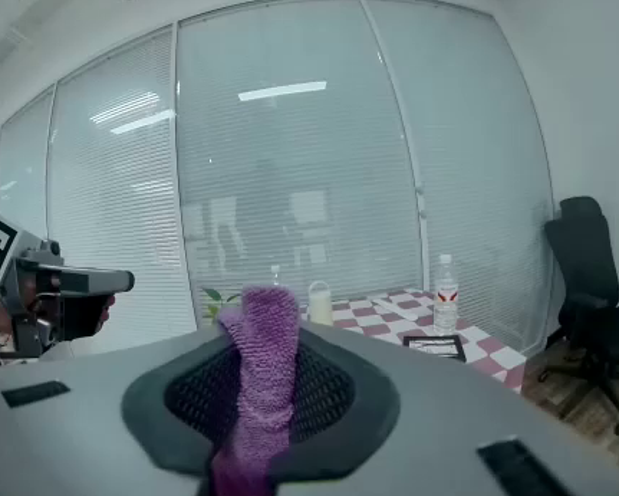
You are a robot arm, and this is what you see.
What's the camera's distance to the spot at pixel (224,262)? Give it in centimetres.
About 94.2 centimetres.
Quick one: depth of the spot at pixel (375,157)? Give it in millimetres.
About 924 millimetres.
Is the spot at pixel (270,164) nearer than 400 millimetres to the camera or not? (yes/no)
No.
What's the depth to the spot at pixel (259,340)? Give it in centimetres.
About 7.7 centimetres.
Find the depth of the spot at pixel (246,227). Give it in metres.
About 0.930 metres.
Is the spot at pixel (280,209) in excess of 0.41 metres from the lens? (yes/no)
Yes.
